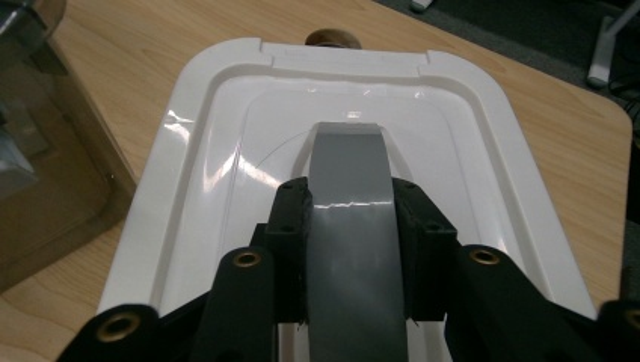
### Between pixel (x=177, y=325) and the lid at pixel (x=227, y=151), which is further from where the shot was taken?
lid at pixel (x=227, y=151)

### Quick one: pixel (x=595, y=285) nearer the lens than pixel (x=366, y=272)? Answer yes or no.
no

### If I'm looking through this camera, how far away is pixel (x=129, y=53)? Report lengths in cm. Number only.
26.1

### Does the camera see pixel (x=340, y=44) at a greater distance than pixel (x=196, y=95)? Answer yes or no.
yes

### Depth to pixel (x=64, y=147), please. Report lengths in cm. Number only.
12.7

